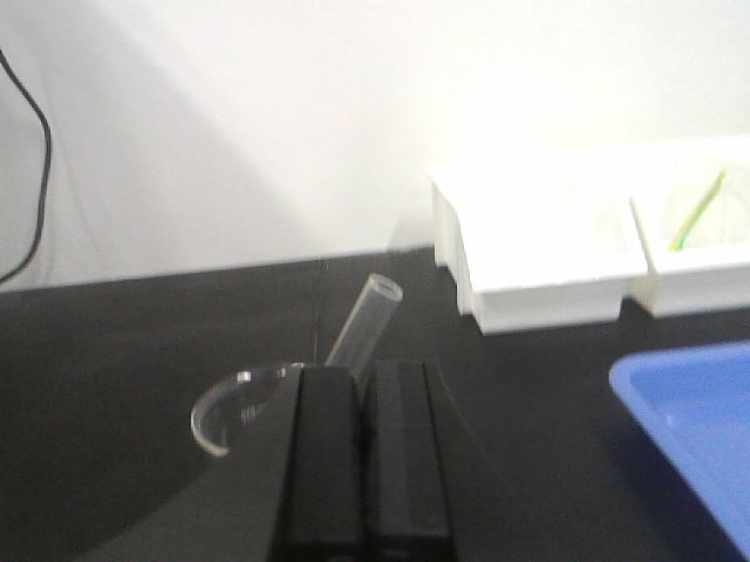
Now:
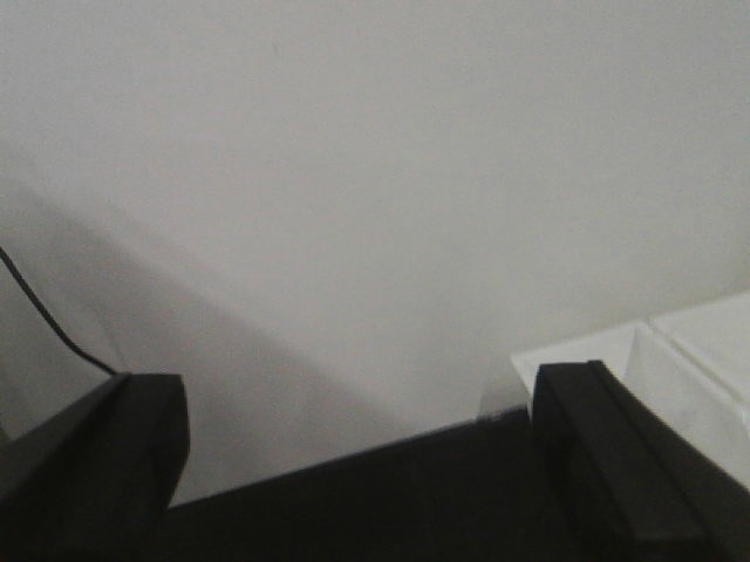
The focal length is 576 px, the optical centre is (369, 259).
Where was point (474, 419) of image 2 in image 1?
[383, 249]
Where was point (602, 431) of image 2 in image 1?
on the gripper
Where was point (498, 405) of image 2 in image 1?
[410, 237]
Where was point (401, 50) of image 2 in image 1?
out of view
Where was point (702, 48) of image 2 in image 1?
out of view
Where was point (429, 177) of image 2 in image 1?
out of view
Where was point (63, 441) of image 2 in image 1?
on the gripper
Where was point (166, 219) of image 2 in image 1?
out of view
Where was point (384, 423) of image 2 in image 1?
[301, 236]
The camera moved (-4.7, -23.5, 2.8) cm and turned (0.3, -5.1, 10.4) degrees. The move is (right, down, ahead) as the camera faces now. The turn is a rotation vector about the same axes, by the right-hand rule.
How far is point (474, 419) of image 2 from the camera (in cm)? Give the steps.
Same point in image 1: (383, 249)
Lens distortion: small
Without the rotation = (383, 249) rotated by (-0.3, 5.1, -10.4) degrees = (432, 245)
Disparity in y = 245 - 419 = -174 px
Pixels from centre = 245 - 259 = -14 px
Depth = (focal length * move down - pixels from centre * move ahead) / disparity = (576 * (-23.5) - (-14) * 2.8) / (-174) = (-13536 - (-39.2)) / (-174) = -13496.8 / (-174) = 77.6 cm
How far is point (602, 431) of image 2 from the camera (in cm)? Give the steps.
Same point in image 1: it moves with the camera, so can't triangulate
Depth ≈ 9.1 cm
